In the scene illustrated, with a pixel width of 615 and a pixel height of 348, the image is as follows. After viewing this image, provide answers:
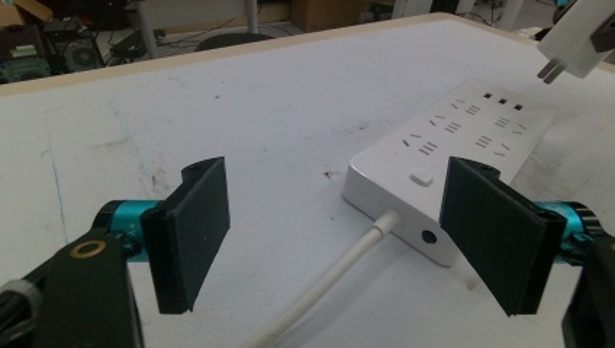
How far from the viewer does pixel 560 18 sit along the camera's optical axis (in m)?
0.239

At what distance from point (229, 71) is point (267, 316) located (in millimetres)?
291

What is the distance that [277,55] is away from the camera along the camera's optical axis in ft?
1.356

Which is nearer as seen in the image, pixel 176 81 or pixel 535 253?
pixel 535 253

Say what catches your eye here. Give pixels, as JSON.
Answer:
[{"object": "cord", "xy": [327, 279]}]

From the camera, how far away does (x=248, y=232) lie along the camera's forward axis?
197 mm

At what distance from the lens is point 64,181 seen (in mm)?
219

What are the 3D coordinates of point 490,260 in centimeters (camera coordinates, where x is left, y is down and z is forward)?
(-4.9, 2.3, 8.3)

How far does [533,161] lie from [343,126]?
169 mm

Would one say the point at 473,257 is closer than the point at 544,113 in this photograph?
Yes

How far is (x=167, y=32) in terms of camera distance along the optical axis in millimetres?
2111

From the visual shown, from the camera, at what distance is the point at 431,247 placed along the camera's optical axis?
185mm

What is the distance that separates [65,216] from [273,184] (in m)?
0.133

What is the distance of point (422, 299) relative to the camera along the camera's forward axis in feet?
0.561

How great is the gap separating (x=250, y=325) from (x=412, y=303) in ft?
0.283

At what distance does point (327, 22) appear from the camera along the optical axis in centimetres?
260.0

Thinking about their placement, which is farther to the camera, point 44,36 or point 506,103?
point 44,36

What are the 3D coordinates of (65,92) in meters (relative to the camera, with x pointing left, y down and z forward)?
(0.241, -0.082, 0.311)
